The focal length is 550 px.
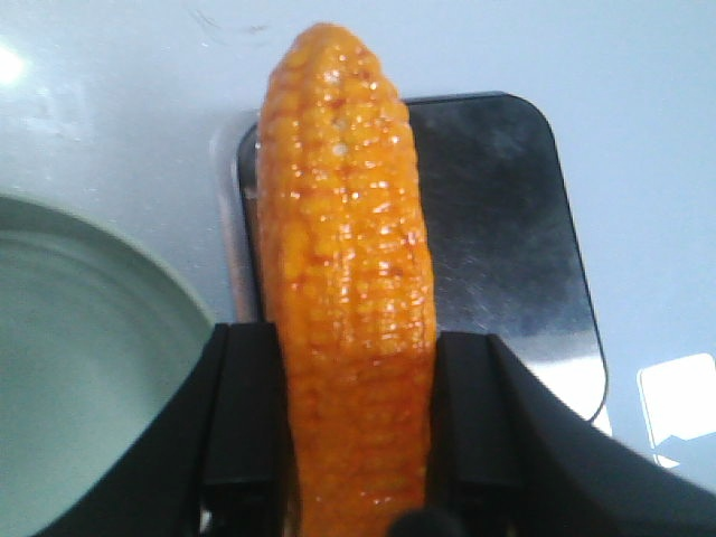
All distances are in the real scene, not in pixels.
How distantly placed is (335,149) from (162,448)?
0.192ft

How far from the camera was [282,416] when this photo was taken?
93 millimetres

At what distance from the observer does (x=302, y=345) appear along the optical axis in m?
0.101

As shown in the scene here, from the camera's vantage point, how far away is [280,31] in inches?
9.59

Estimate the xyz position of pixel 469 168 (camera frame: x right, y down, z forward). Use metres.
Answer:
(0.044, -0.030, 0.220)

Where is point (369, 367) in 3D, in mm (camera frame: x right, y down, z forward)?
(2, 23, 100)

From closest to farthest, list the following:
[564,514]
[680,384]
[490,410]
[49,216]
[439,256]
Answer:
[564,514]
[490,410]
[49,216]
[439,256]
[680,384]

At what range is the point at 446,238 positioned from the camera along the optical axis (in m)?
0.212

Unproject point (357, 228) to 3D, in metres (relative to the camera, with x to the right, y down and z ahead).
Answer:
(0.000, -0.003, 0.103)

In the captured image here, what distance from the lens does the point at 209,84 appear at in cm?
23.0

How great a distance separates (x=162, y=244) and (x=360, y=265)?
135 millimetres

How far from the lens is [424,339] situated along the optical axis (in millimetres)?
106

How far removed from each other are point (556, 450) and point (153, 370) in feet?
0.521

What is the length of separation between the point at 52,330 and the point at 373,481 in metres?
0.141

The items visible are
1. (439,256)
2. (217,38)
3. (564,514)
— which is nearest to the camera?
(564,514)

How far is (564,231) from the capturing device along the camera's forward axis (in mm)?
230

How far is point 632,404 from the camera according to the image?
0.273 m

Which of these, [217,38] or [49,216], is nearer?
[49,216]

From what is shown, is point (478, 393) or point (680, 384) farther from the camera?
point (680, 384)

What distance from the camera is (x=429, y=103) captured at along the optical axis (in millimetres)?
219

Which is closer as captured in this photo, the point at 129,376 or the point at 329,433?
the point at 329,433

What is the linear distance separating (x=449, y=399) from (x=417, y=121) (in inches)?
5.59
